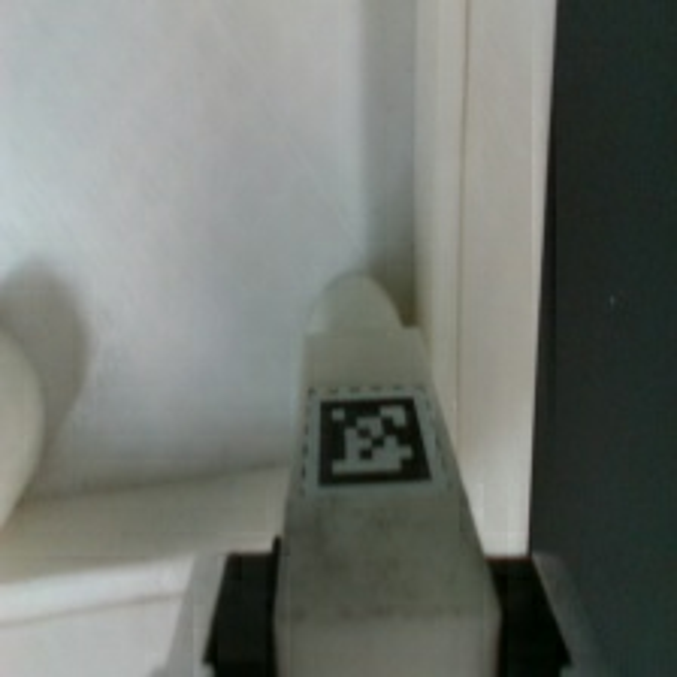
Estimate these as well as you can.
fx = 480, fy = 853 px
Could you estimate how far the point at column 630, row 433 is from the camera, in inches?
6.6
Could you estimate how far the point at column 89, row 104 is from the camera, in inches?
5.2
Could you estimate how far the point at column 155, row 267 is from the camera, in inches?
5.6
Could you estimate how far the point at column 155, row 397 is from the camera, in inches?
5.9
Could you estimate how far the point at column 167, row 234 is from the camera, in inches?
5.6
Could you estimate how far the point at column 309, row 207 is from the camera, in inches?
5.6
